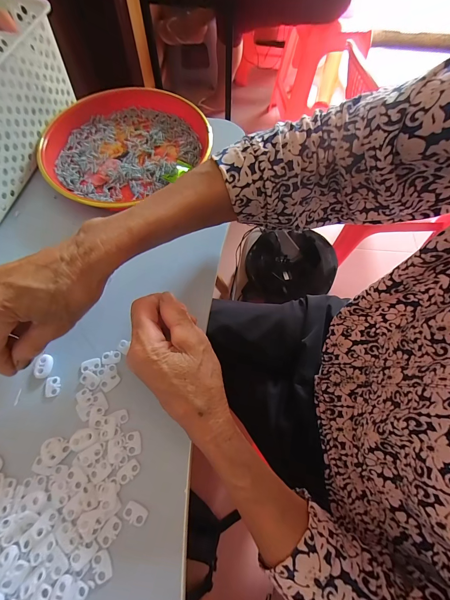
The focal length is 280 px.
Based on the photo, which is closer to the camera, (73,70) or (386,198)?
(386,198)

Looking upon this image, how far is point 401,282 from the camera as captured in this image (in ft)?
0.84

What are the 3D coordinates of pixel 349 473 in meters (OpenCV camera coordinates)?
(0.135, 0.189, 0.305)

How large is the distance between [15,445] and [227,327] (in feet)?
0.97

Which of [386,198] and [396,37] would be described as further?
[396,37]

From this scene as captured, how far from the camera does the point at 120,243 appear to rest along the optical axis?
0.21m

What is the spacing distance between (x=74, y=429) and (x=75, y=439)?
0.01 meters

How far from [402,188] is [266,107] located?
207.1 centimetres

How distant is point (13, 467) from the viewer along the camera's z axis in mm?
231

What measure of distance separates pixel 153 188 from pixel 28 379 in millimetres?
259

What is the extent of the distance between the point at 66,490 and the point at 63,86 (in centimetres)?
49.6

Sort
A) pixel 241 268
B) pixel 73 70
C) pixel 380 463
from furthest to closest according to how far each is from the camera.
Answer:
1. pixel 73 70
2. pixel 241 268
3. pixel 380 463

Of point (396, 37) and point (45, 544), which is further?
point (396, 37)

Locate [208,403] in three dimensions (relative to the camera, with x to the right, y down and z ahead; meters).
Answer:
(-0.013, 0.077, 0.208)

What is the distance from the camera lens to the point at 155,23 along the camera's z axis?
1.56 m

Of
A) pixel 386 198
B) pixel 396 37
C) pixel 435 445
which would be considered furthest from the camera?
pixel 396 37

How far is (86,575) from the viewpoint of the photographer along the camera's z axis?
0.657ft

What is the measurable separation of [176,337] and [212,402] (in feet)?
0.19

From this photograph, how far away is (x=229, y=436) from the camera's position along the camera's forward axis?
0.21 meters

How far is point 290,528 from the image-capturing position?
0.21 meters

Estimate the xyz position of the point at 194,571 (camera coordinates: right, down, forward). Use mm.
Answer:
(-78, 701, 723)

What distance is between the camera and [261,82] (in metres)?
1.90

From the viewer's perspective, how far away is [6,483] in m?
0.22
